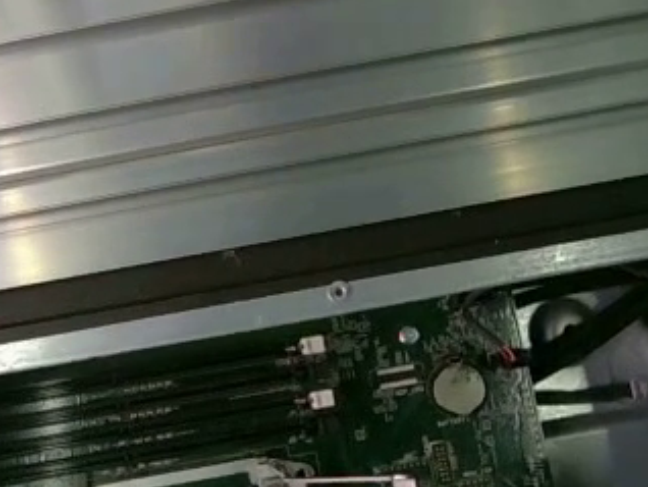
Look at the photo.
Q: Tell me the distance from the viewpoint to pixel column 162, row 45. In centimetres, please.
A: I'd say 36.6 cm.
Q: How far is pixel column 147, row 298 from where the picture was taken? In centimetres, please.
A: Close to 17.4 cm.
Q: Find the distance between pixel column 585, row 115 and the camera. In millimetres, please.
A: Close to 376 mm.
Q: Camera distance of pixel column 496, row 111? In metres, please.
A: 0.373 m or so.
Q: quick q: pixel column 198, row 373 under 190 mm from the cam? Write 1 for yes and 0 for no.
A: 0
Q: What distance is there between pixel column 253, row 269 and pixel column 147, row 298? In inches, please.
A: ~0.9 in
